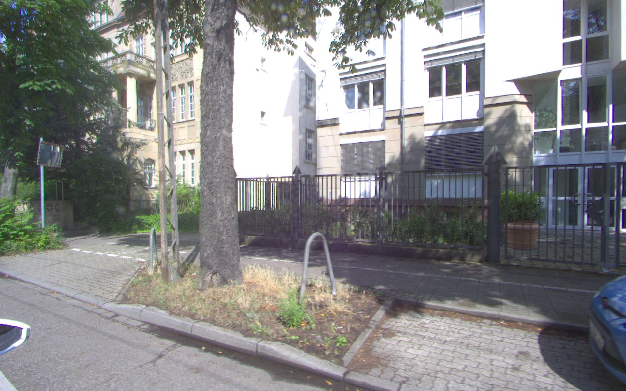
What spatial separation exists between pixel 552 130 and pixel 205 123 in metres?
12.2

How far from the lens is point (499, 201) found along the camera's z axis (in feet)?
21.9

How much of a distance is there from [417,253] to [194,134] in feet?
53.7

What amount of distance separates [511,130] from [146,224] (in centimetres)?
1551

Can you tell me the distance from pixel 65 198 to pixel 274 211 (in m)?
11.9

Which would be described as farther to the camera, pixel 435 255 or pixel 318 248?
pixel 318 248

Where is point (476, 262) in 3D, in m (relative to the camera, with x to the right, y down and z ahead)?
(3.47, 1.25, 6.82)

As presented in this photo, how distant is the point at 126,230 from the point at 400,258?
12.3 metres

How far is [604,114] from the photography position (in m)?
13.0

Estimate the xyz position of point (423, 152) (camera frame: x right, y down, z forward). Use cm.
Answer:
(450, -190, 1305)

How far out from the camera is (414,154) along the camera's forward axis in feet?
43.3

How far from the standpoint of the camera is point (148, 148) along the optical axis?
67.3 feet

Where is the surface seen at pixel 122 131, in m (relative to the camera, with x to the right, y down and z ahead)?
(-10.70, -3.79, 17.94)

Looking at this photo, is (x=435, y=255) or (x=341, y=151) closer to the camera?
(x=435, y=255)

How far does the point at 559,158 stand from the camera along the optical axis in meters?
11.4

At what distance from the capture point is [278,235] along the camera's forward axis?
9486mm

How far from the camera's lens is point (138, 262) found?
7814mm

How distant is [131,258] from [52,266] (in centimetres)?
167

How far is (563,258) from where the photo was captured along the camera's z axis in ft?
23.2

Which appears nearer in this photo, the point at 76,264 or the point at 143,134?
the point at 76,264

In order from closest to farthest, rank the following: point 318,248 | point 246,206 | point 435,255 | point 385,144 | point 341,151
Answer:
point 435,255 → point 318,248 → point 246,206 → point 385,144 → point 341,151

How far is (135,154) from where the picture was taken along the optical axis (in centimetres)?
1977

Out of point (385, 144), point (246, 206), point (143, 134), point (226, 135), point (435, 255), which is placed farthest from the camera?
point (143, 134)
